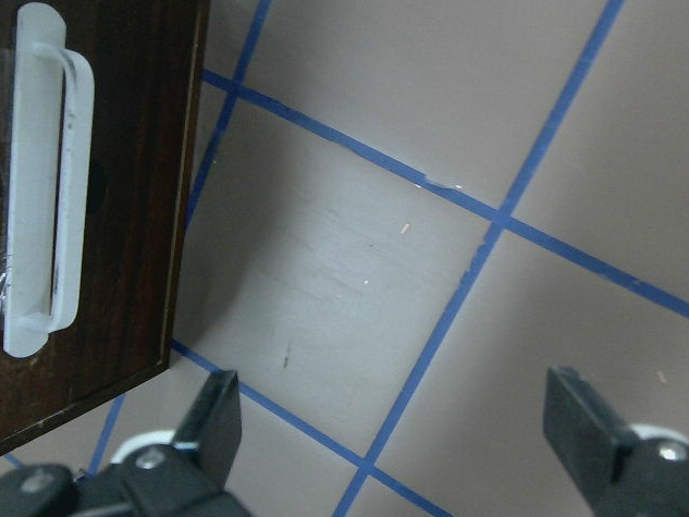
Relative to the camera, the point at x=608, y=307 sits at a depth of 0.355 meters.
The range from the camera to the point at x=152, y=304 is 0.432 meters.
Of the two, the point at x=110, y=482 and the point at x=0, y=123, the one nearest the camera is the point at x=110, y=482.
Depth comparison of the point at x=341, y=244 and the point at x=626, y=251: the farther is the point at x=341, y=244.
